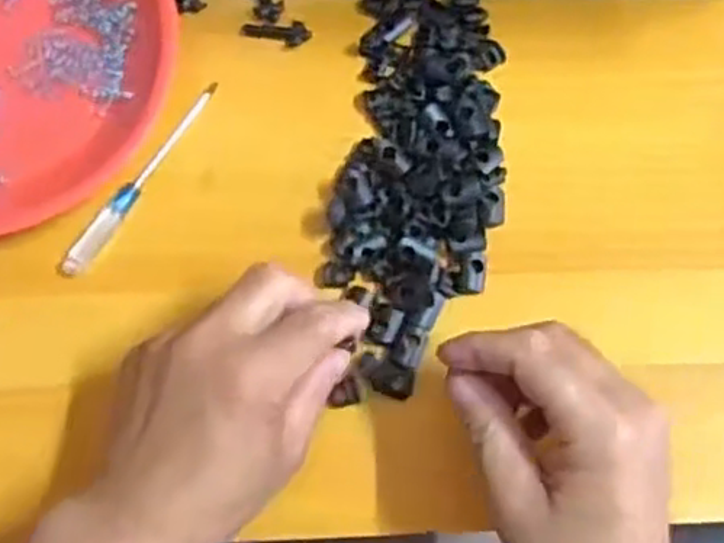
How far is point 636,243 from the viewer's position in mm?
471

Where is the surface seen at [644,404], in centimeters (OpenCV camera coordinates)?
(11.3, 5.3, 35.3)

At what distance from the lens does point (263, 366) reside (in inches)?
14.50

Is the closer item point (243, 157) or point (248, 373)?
point (248, 373)

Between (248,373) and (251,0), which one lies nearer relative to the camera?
(248,373)

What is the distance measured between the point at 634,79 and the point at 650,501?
232 mm

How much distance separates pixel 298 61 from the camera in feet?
1.60

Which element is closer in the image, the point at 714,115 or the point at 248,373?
the point at 248,373

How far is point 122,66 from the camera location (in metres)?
0.49

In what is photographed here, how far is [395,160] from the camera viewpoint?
0.46 meters

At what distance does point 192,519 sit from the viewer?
36.4 cm

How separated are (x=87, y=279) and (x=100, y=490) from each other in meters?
0.13

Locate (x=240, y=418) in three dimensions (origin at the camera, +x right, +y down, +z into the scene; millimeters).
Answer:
(-47, 58, 359)

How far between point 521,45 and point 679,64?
3.34 inches

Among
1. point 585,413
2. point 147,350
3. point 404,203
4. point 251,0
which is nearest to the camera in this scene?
point 585,413

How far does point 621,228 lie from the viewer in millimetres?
471

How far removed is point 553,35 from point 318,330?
0.21 m

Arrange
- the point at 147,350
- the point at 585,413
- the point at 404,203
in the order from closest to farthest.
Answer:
the point at 585,413
the point at 147,350
the point at 404,203

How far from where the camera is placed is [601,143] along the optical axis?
471 millimetres

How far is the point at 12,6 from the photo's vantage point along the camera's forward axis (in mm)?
500

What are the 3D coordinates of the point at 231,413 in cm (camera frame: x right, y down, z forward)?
(-5.1, 5.5, 35.9)

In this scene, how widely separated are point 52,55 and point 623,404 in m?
0.34

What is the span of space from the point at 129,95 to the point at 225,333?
0.17 m
